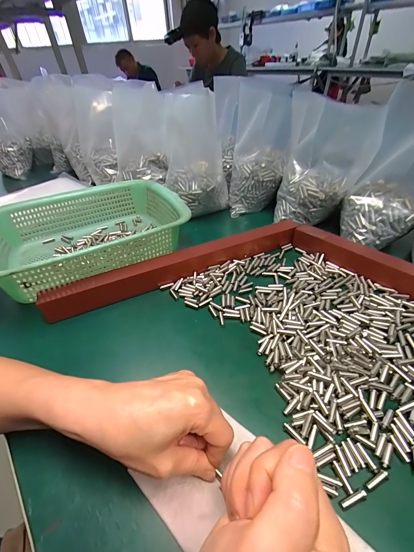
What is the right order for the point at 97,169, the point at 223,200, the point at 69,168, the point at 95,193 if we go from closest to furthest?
the point at 95,193, the point at 223,200, the point at 97,169, the point at 69,168

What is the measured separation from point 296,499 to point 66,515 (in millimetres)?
186

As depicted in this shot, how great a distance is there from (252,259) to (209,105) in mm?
286

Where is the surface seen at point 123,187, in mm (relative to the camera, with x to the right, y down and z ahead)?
(-162, -172, 488)

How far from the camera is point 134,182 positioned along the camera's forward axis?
1.618ft

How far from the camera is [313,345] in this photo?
276 mm

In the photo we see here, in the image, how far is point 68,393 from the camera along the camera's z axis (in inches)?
7.39

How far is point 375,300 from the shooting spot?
1.079 ft

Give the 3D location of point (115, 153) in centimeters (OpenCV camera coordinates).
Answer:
(-21.6, -29.0, 59.5)

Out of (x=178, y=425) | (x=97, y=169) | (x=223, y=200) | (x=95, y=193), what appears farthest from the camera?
(x=97, y=169)

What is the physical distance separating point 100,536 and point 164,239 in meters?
0.32

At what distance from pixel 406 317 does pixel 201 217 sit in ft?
1.27

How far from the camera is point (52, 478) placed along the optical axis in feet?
0.68

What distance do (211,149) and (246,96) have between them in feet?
0.49

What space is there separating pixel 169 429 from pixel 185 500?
0.231ft

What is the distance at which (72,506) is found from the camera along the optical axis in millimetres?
192

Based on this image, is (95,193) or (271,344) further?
(95,193)

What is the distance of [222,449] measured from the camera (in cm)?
18.4

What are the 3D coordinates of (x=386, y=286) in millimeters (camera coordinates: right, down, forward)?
(247, 14, 346)

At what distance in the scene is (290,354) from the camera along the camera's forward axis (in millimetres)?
273

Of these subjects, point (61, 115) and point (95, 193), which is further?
point (61, 115)

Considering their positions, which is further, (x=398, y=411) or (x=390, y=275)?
(x=390, y=275)

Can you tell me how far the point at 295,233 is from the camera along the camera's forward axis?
0.42 m
